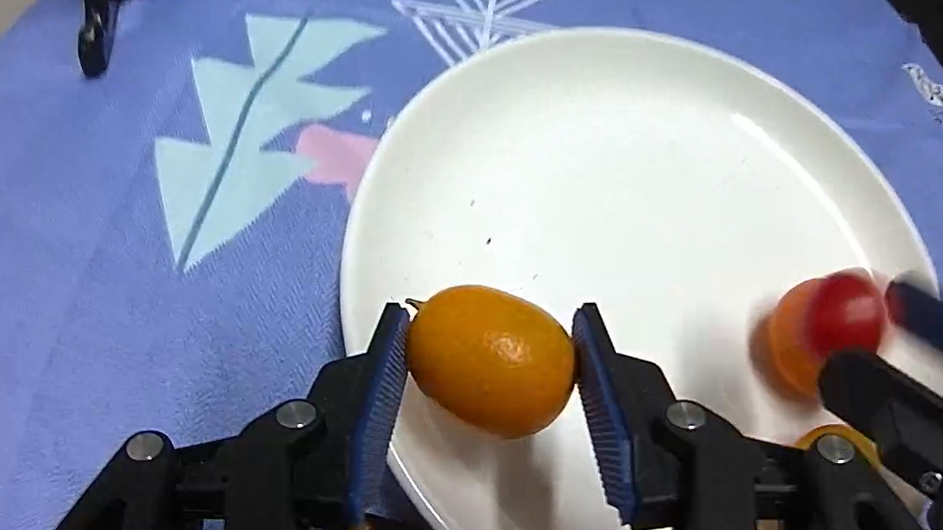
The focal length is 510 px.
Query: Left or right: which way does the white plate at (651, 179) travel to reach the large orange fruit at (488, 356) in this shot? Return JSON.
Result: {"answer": "left"}
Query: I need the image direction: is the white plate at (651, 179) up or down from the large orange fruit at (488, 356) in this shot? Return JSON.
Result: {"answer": "up"}
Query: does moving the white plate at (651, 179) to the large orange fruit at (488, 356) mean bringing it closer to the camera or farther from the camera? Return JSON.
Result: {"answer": "closer"}
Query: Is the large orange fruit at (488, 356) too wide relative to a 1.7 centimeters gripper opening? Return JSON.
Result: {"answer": true}
